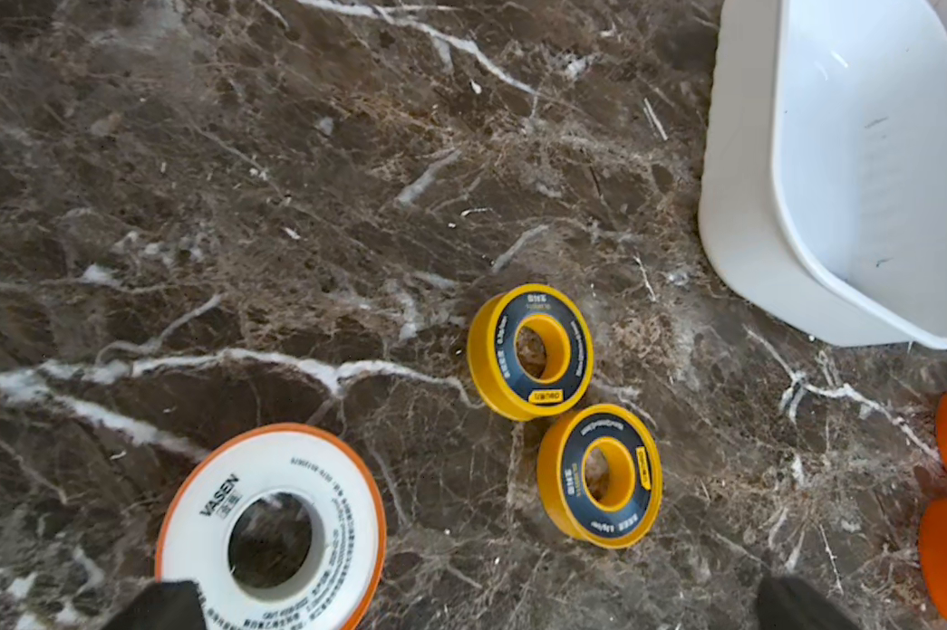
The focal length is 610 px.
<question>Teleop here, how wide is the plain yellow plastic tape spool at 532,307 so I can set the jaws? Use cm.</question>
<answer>5.8cm.</answer>
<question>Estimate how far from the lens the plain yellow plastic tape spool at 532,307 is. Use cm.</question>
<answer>27.1cm.</answer>
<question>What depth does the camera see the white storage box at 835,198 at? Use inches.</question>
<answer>16.7in.</answer>
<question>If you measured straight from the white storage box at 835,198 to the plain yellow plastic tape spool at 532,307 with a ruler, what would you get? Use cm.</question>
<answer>27.9cm.</answer>
